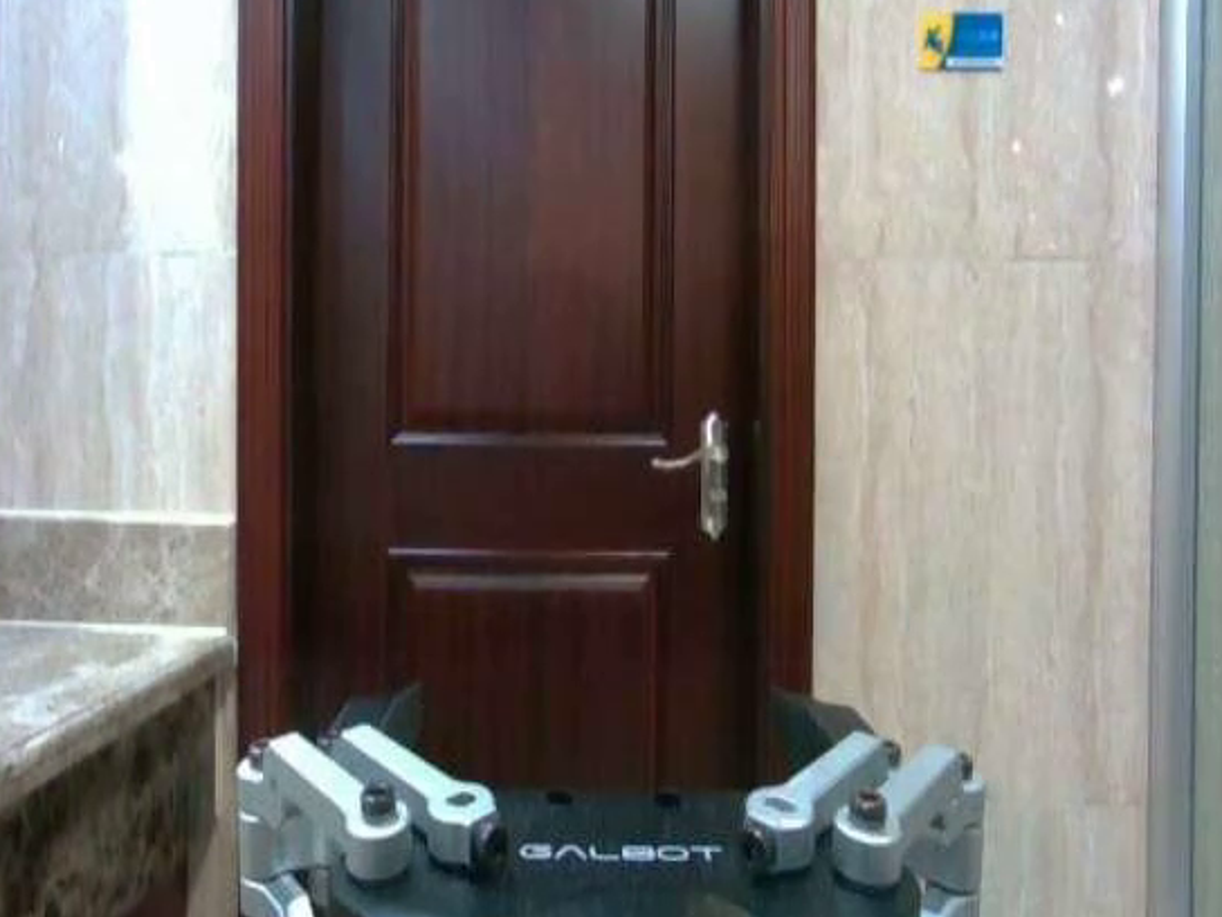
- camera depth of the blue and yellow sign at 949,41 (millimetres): 1088
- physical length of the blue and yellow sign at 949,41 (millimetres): 126
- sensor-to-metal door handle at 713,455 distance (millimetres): 1150
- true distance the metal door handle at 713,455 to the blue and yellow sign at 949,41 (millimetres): 581
